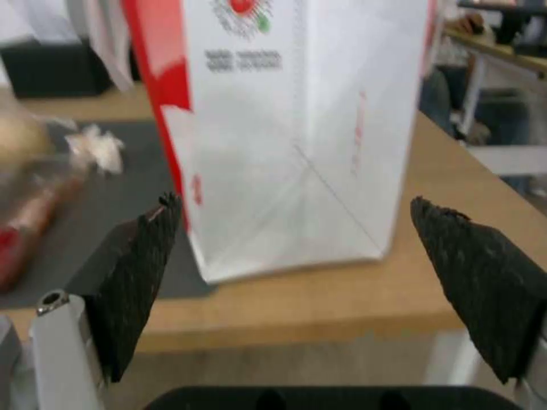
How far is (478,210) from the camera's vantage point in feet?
1.250

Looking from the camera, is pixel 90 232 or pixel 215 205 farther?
pixel 90 232

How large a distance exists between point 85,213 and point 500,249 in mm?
433

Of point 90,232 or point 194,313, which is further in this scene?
point 90,232

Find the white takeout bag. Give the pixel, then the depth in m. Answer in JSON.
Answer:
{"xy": [297, 131], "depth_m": 0.240}

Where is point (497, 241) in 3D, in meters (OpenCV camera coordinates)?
(0.071, 0.009, 0.087)

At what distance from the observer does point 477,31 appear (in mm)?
1375

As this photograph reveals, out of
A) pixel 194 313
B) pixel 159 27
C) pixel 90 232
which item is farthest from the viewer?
pixel 90 232

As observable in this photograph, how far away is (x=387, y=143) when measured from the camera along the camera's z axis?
262 mm

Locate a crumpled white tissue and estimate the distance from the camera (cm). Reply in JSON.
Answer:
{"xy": [97, 149], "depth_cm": 44.1}

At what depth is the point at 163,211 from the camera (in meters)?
0.104

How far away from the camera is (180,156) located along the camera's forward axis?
0.256m

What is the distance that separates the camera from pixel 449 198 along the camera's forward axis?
15.72 inches

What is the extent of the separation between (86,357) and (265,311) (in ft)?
0.727

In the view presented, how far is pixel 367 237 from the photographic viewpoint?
0.303 meters

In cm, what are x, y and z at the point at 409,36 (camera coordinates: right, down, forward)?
(11.4, -10.6, 23.3)

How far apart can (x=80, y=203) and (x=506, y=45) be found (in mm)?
1546

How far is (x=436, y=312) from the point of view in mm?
276

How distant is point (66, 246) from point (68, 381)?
34.4cm
